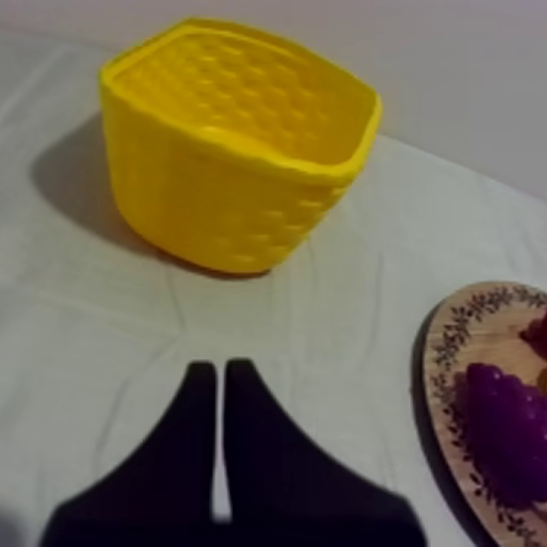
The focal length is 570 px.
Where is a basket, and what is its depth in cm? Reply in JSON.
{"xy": [240, 120], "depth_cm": 54.4}
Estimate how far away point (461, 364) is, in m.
0.402
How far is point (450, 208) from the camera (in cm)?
59.7
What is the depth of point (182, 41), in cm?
46.4
